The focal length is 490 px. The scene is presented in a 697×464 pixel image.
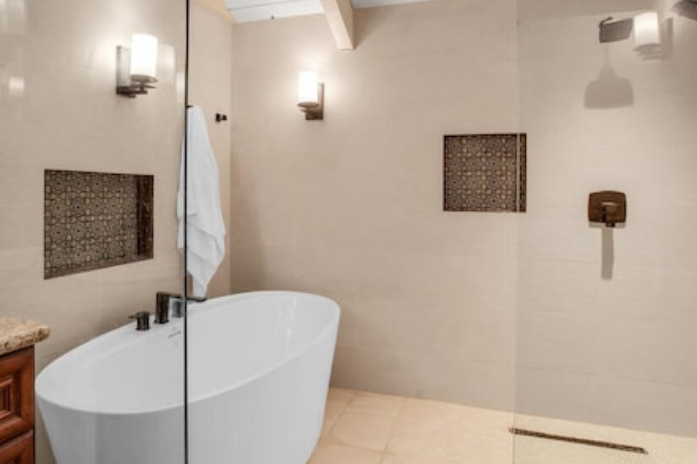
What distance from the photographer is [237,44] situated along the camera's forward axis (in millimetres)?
2910

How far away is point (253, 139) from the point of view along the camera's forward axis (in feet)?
9.77

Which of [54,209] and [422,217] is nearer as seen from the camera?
[54,209]

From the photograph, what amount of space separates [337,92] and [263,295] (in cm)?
130

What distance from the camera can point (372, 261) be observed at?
119 inches

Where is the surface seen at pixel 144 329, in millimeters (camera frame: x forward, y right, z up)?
(1423, -612, -290)

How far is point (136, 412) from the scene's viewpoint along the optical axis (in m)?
1.38

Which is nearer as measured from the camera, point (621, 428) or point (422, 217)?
point (621, 428)

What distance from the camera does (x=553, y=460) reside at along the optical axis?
1809 mm

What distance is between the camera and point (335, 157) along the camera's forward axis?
299 centimetres

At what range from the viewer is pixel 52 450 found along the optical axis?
1247 mm

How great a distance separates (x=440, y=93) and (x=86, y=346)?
2.28 meters

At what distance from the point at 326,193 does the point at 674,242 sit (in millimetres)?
1892

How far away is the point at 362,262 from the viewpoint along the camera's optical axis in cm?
303

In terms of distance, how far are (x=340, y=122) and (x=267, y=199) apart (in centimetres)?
65

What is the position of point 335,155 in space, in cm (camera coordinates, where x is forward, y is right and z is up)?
(299, -9, 47)

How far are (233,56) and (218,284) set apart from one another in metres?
1.40

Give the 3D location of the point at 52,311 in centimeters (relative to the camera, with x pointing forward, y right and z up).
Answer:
(123, -78, -21)

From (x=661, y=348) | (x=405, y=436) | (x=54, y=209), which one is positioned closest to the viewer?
(x=54, y=209)

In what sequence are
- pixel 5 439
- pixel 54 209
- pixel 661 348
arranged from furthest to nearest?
pixel 661 348 → pixel 54 209 → pixel 5 439

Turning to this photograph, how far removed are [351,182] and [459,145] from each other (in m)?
0.65

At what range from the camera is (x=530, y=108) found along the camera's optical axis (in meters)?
1.90

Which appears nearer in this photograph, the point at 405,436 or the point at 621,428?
the point at 621,428
